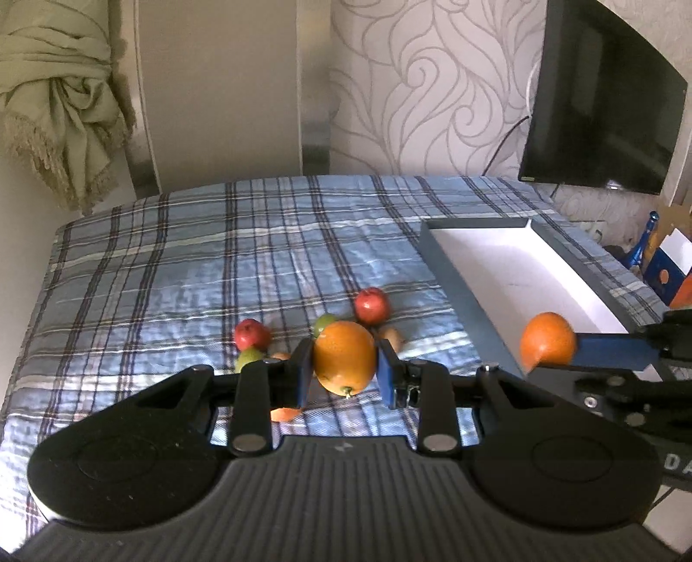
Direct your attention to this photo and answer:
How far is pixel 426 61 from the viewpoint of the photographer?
1.775ft

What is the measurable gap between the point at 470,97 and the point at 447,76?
3.04 inches

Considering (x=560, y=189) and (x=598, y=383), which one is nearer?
(x=598, y=383)

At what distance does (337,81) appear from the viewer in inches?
21.33

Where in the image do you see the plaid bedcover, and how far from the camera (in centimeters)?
(172, 267), 35.2 centimeters

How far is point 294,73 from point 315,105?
0.071 metres

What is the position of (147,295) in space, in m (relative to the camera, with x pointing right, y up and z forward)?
(-0.221, -0.026, 0.313)

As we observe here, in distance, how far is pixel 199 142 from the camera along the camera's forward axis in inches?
20.08

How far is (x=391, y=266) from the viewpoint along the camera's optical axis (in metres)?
0.363

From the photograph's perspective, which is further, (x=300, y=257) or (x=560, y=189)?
(x=560, y=189)

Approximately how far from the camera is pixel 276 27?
0.417 m

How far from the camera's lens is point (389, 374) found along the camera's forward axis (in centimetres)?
10.8

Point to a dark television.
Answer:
(600, 100)

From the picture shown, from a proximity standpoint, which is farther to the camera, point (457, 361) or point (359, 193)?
point (359, 193)

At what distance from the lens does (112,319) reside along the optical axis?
0.281 metres

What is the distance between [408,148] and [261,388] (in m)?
0.670

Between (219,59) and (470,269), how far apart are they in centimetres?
51.0

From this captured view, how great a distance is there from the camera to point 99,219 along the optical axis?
39.8 cm

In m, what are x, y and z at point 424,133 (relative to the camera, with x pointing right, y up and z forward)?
(0.171, 0.301, 0.644)
